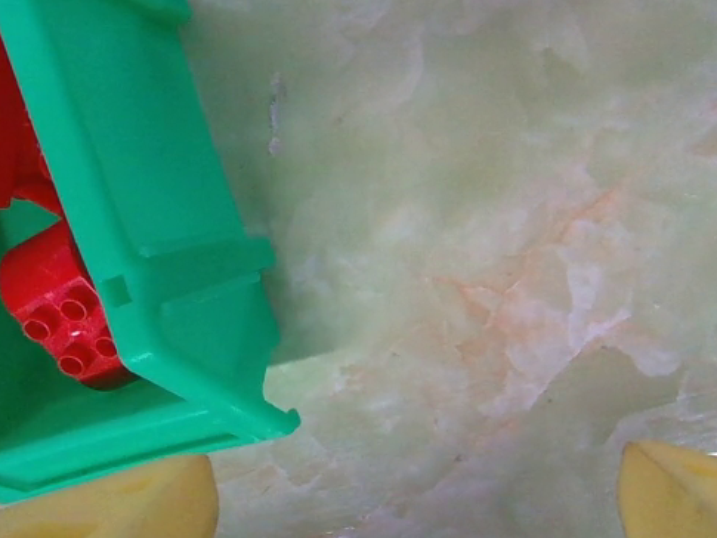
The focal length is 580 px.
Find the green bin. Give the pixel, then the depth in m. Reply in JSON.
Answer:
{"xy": [121, 116], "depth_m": 0.154}

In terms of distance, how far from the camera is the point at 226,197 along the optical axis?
0.668 ft

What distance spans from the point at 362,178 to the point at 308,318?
2.11 inches

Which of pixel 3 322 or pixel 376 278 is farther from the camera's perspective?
pixel 3 322

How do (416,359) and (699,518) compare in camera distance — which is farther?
(416,359)

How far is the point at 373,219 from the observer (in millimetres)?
194

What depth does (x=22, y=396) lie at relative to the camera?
22.4 cm

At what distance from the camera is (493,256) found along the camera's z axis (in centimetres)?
18.4

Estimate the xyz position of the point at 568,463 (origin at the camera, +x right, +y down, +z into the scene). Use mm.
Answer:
(69, 64, 186)

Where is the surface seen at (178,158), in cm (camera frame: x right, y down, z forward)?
(-5.4, -3.3, 17.7)

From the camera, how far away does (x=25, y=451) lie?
196 millimetres

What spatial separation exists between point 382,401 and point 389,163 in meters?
0.083

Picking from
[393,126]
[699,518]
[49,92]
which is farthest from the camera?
[393,126]

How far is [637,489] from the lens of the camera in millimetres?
84

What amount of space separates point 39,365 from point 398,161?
0.162 m

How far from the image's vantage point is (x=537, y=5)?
6.61 inches

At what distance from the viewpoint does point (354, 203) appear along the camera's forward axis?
196 millimetres

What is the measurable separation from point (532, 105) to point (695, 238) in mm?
63
